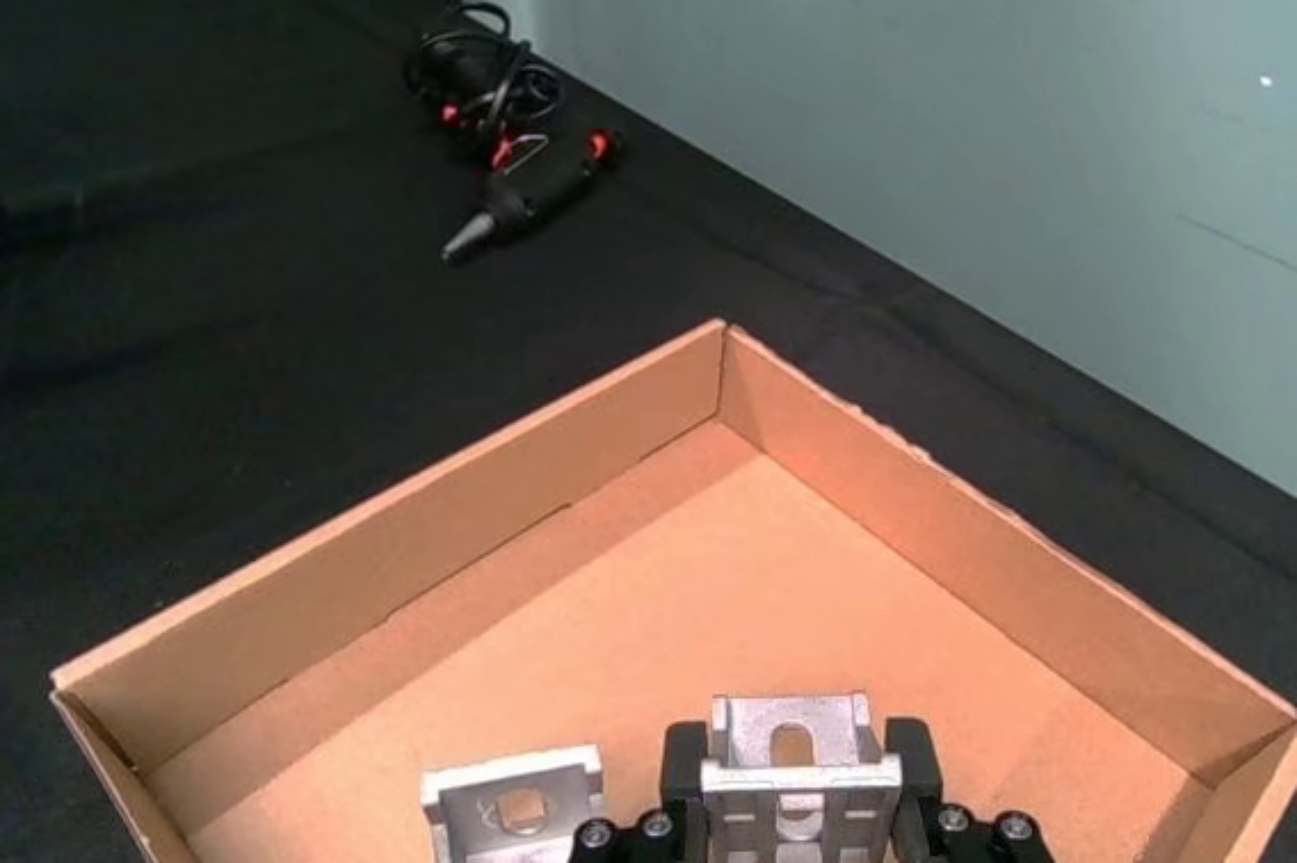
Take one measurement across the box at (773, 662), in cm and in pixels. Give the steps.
Physical span ≈ 26.4 cm
Edge pixels: (69, 662), (1227, 662)
Span in the image = 1227 - 69 = 1158 px
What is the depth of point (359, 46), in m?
0.51
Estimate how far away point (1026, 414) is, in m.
0.34
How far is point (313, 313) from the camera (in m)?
0.34
